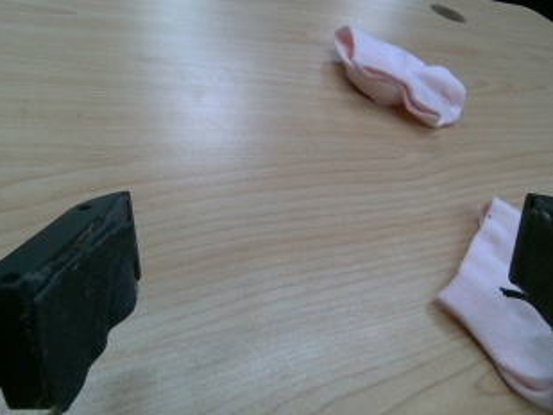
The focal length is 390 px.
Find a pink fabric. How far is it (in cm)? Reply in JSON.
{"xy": [389, 74], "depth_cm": 25.6}
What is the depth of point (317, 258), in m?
0.170
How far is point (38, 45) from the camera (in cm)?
21.9
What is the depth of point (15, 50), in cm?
21.1
